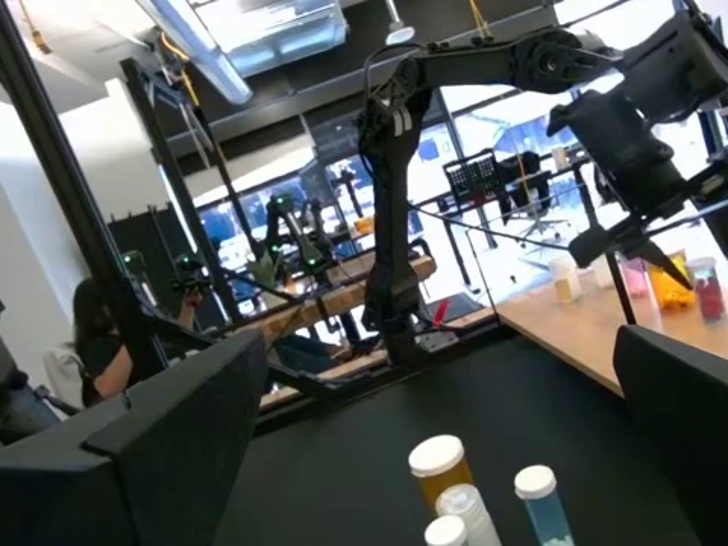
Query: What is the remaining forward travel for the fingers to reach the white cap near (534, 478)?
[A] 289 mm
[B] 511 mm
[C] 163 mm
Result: [C] 163 mm
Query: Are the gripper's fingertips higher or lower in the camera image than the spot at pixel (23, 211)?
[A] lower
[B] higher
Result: [A] lower
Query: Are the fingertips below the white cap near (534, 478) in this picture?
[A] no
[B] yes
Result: [A] no
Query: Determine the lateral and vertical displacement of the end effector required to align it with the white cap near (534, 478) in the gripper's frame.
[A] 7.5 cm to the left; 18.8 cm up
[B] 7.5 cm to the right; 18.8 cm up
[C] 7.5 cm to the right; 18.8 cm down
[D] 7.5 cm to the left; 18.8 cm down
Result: [C] 7.5 cm to the right; 18.8 cm down
